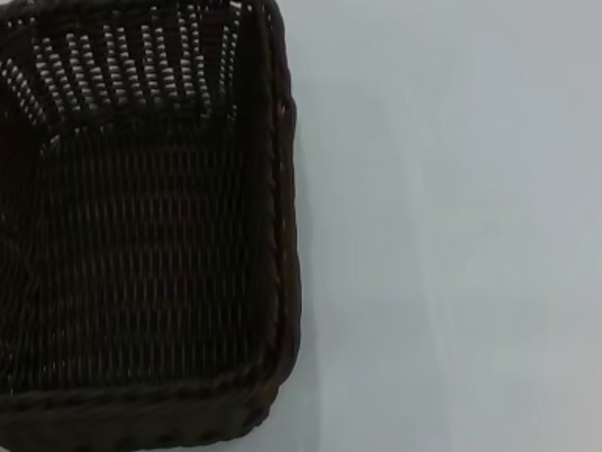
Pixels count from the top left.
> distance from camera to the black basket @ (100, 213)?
57.9 cm
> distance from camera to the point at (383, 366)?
51.9 cm
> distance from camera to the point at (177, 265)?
55.6 cm
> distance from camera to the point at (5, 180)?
56.6 cm
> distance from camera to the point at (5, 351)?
51.1 cm
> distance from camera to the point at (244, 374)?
41.8 cm
